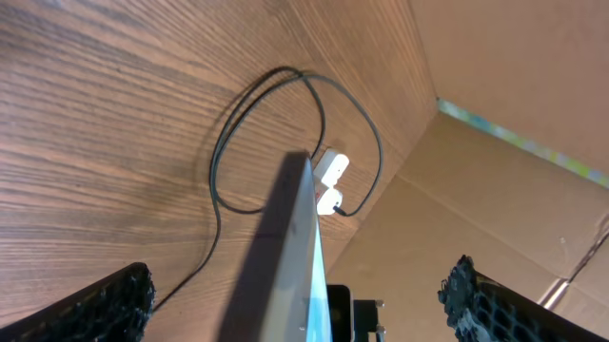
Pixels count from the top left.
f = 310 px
The gripper needs to line up with the white adapter @ (333,162); what side-to-side move does that take in cm? 4.7 right
What distance along the pointing axis separates the jaws from the white adapter @ (333,162) in cm? Number only. 40.9
